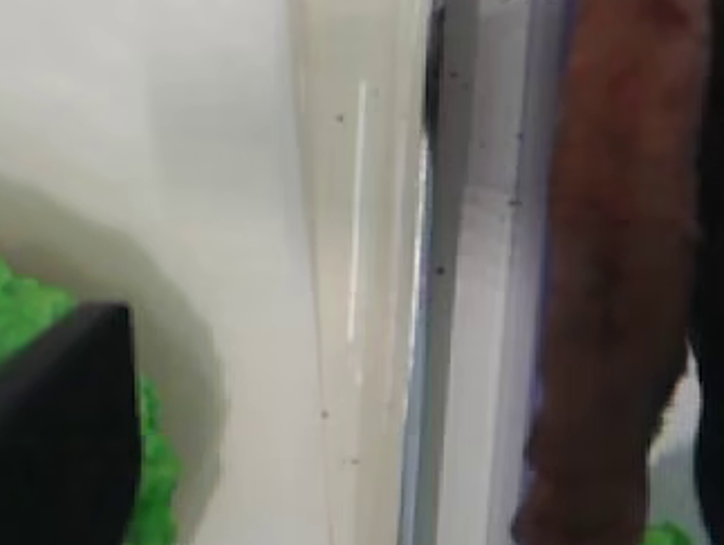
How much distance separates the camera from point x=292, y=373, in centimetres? 22.3
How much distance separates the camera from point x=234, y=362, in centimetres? 22.2
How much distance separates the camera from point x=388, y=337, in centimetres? 21.9
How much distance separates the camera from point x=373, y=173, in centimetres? 20.5
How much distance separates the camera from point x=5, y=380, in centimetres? 10.2
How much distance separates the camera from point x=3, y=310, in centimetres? 19.2
